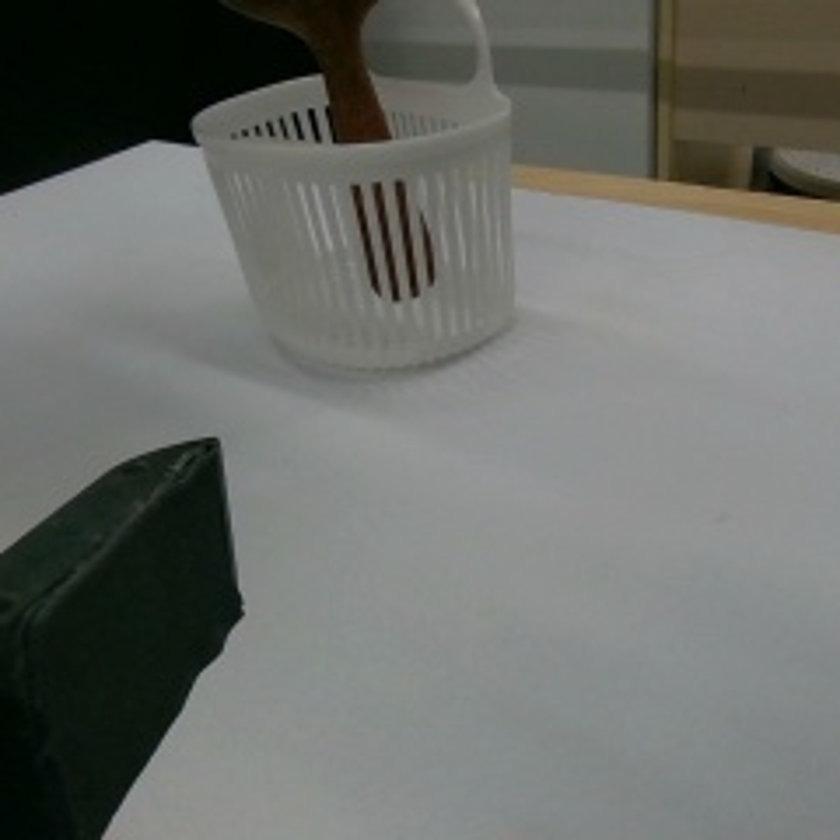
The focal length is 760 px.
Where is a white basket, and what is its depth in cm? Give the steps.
Pixel: (383, 288)
Edges: (238, 256), (508, 158)
Size in pixels = sqrt((508 - 238)^2 + (256 - 158)^2) = 287 px
True size ≈ 11.8 cm
Distance = focal length * true size / size in pixels = 760 * 11.8 / 287 = 31.2 cm
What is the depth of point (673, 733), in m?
0.181
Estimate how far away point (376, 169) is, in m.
0.262
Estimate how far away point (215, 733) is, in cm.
19.1
